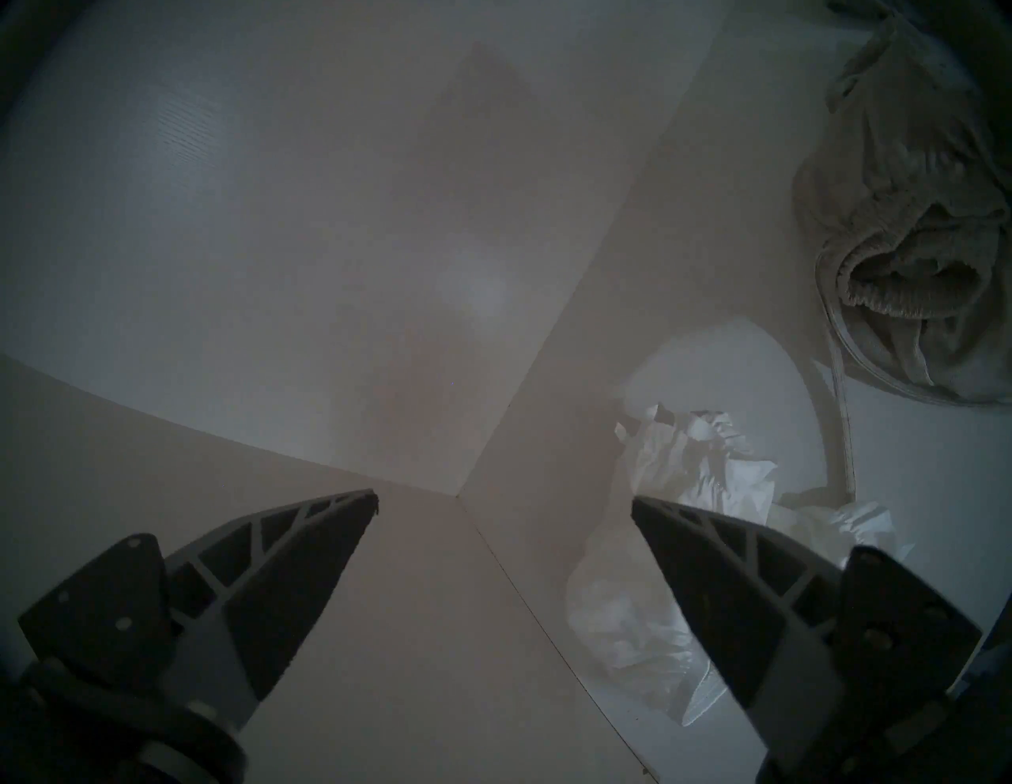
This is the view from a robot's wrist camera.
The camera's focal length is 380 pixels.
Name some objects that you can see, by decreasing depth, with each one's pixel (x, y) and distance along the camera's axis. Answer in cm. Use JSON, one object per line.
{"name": "white plastic bag", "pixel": [621, 605], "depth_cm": 27.2}
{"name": "white plastic bag", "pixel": [832, 534], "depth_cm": 20.4}

